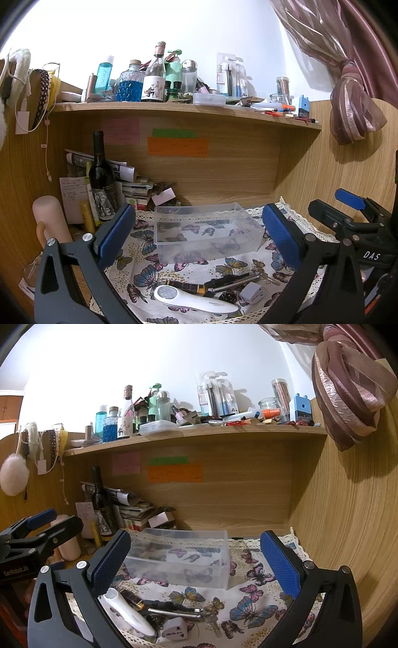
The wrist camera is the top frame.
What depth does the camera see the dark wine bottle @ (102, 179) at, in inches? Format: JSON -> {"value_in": 12.0}
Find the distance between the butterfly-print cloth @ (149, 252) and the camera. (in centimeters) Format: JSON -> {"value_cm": 31.3}
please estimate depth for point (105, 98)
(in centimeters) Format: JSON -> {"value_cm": 27.7}
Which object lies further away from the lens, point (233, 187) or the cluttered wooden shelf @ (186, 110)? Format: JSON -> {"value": "point (233, 187)"}
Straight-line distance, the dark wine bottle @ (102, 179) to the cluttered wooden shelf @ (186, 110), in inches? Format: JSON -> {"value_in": 9.8}
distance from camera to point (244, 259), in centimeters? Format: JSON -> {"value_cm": 30.7}
